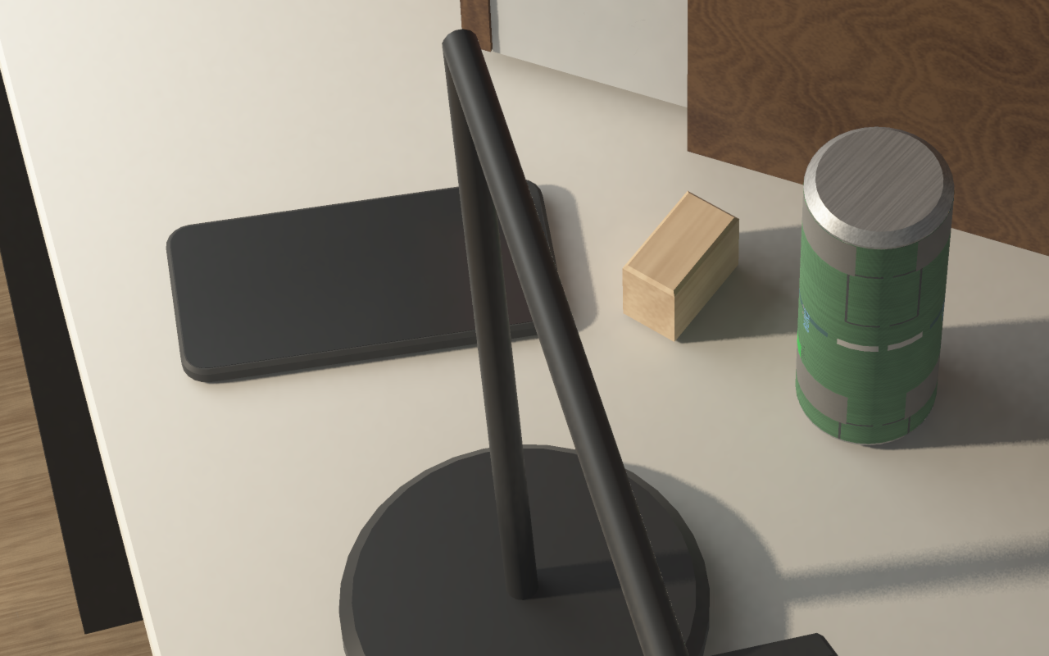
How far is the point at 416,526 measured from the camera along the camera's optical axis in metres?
1.589

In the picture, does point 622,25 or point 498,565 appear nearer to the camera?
point 498,565

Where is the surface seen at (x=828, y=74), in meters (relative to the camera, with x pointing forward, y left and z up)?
(1.632, -0.114, 0.095)

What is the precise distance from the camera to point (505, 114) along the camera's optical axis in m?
1.719

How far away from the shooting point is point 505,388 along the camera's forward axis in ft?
4.921

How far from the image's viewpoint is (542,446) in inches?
63.42

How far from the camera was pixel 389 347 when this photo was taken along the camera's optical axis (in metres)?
1.648

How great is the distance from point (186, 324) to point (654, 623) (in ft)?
1.613

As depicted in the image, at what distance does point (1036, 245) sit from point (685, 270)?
141 millimetres

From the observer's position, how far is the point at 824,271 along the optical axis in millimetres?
1543

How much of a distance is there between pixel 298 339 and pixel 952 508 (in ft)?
0.838

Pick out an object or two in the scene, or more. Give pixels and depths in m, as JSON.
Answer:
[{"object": "block", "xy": [680, 266], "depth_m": 1.634}, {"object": "phone", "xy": [330, 285], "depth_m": 1.664}]

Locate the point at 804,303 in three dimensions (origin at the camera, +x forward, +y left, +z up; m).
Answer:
(1.576, -0.101, 0.009)

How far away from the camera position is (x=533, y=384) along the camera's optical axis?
1.645m

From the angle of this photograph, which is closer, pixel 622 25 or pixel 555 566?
pixel 555 566

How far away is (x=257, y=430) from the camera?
1.637 meters

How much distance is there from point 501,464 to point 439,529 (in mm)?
73
